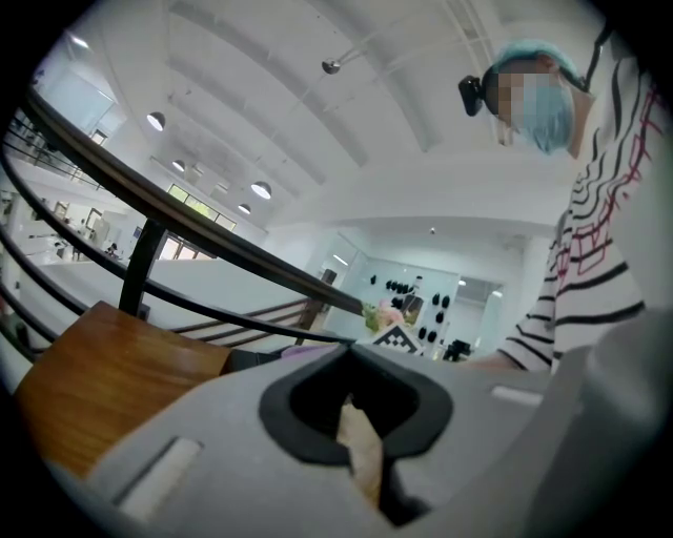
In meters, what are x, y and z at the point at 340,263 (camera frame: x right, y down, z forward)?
(-0.114, -0.215, 5.245)

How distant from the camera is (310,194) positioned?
514.9 cm

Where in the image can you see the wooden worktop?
[105, 384]

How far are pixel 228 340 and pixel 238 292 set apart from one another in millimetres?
646

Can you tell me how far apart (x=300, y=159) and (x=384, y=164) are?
2582 mm

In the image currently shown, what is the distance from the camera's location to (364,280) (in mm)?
5527

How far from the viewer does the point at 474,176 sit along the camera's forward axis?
6.374 feet

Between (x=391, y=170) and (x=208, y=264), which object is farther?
(x=391, y=170)

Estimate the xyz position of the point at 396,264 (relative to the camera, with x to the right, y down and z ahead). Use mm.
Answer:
(1747, -178, 5044)

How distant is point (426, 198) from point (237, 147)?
6055 millimetres

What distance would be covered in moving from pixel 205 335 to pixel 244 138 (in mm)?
5633

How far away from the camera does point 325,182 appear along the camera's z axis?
489.8 cm

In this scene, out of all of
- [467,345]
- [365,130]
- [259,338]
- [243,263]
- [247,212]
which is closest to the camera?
[243,263]

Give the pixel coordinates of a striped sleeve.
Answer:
[594, 274]

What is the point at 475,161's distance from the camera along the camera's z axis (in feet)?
6.581

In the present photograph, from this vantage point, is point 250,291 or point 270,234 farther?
point 270,234

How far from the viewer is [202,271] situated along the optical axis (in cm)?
156.6

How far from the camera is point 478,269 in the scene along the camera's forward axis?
133.31 inches

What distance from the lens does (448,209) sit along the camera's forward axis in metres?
2.080
